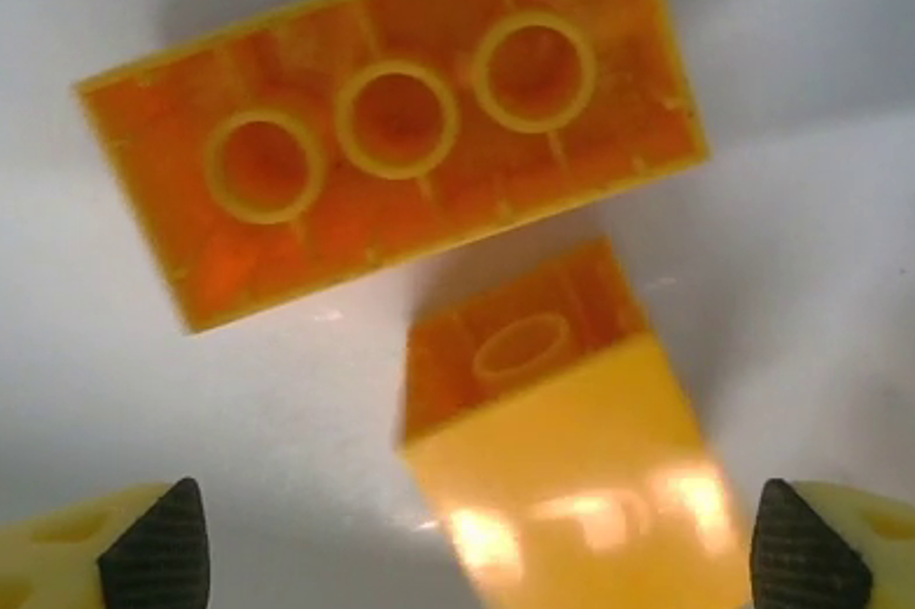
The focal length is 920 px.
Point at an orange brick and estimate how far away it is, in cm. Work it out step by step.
Pixel: (486, 87)
Edge pixels: (136, 211), (668, 21)
Size in the image = sqrt((668 - 136)**2 + (211 - 21)**2) = 565 px
Physical size ~ 6.1 cm
Depth = focal length * physical size / size in the image = 920 * 6.1 / 565 = 9.9 cm
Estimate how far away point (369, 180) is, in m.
0.105
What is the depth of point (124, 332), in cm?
12.9
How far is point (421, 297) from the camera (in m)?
0.129
